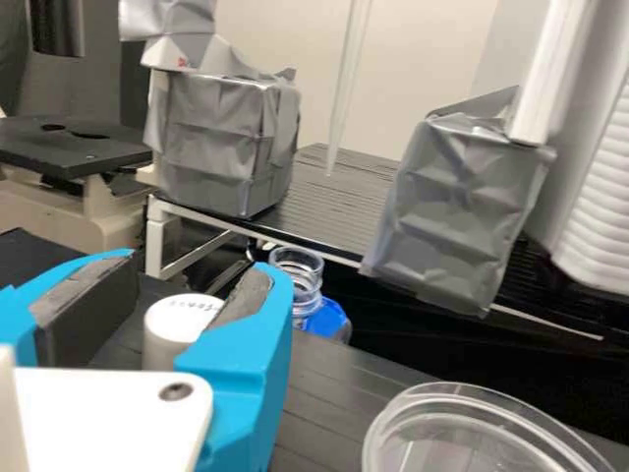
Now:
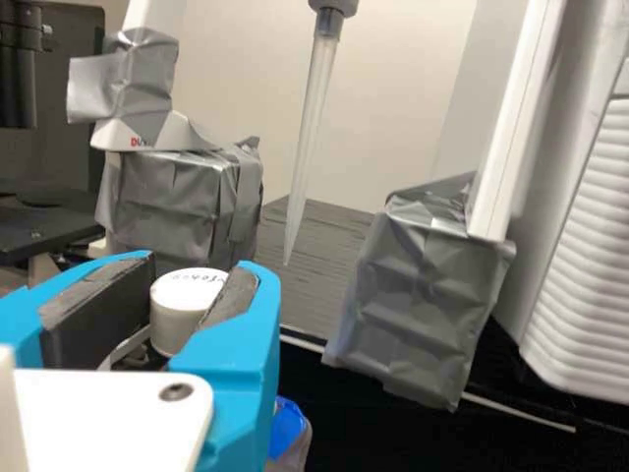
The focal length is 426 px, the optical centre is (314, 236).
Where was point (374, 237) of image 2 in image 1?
[415, 146]
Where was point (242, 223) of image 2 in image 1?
[282, 148]
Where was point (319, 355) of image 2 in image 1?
[356, 269]
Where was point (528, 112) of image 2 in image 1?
[574, 14]
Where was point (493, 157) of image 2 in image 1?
[538, 61]
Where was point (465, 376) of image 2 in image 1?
[497, 282]
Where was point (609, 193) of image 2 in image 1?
out of view
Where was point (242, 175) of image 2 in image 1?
[282, 99]
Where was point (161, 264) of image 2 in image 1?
[207, 183]
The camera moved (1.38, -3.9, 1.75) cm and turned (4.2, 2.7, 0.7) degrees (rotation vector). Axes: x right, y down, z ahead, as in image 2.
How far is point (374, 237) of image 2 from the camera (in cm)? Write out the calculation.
In image 1: (415, 146)
Lens distortion: small
With the camera's turn undone = (415, 146) rotated by (-4.2, -2.7, -0.7) degrees = (392, 178)
Shift in y = 178 - 237 = -59 px
Pixels from centre = 178 - 236 = -58 px
Depth = (focal length * move down - pixels from centre * move ahead) / shift = (426 * (-3.9) - (-58) * 1.75) / (-59) = (-1661.4 - (-101.5)) / (-59) = -1559.9 / (-59) = 26.4 cm
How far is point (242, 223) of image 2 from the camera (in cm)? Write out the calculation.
In image 1: (282, 148)
Lens distortion: small
With the camera's turn undone = (282, 148) rotated by (-4.2, -2.7, -0.7) degrees = (261, 180)
Shift in y = 180 - 223 = -43 px
Pixels from centre = 180 - 236 = -56 px
Depth = (focal length * move down - pixels from centre * move ahead) / shift = (426 * (-3.9) - (-56) * 1.75) / (-43) = (-1661.4 - (-98)) / (-43) = -1563.4 / (-43) = 36.4 cm
